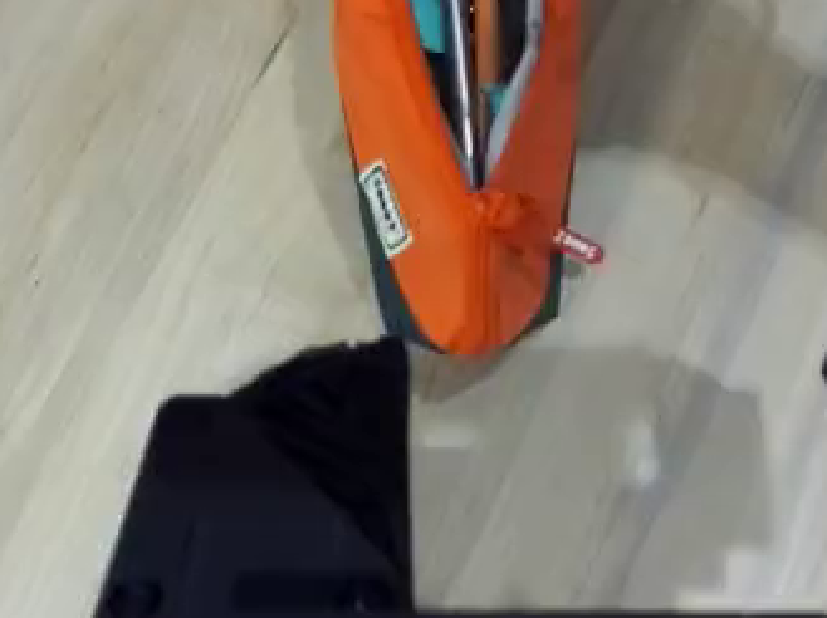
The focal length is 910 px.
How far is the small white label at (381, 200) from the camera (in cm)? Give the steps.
Actual size ~ 3.5 cm
Edge pixels: (369, 167), (399, 249)
Size in pixels = sqrt((399 - 369)**2 + (249 - 167)**2) = 87 px
Distance from the camera = focal length * actual size / size in pixels = 910 * 3.5 / 87 = 36.6 cm
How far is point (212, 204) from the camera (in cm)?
42.2
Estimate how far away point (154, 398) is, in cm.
40.7
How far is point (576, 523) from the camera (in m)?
0.393
